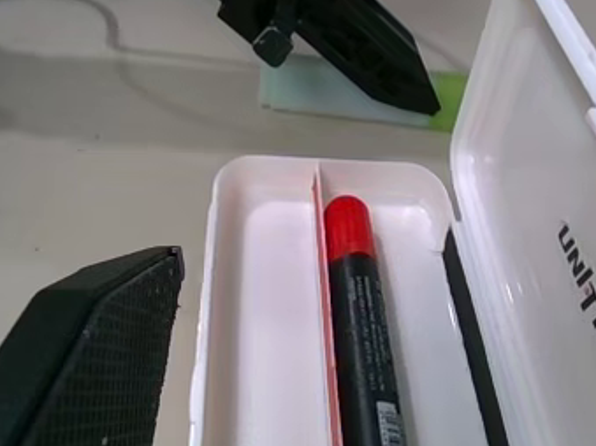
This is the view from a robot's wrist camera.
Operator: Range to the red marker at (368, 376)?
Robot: Close to 191mm.
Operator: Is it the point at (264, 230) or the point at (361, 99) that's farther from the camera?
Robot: The point at (361, 99) is more distant.
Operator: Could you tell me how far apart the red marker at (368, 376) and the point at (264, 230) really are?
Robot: Roughly 80mm in a straight line.
